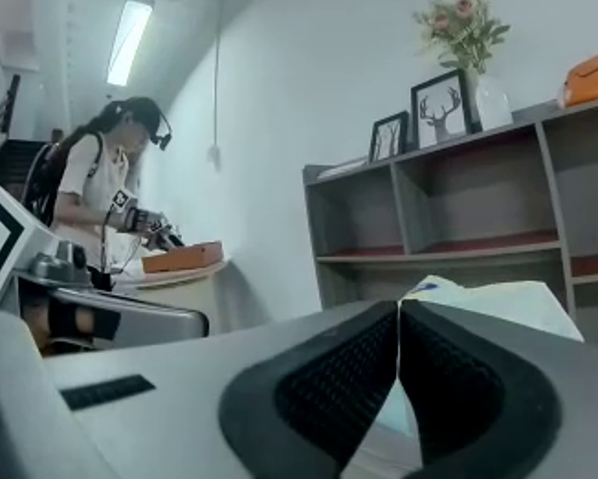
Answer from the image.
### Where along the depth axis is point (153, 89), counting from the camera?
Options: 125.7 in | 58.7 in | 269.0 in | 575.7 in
125.7 in

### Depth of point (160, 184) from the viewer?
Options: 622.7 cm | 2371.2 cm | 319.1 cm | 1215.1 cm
319.1 cm

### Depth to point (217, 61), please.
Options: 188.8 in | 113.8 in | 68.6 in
68.6 in

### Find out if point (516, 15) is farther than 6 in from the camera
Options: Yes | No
Yes

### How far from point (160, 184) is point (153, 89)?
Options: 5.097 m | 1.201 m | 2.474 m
1.201 m

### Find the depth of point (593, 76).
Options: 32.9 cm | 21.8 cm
21.8 cm

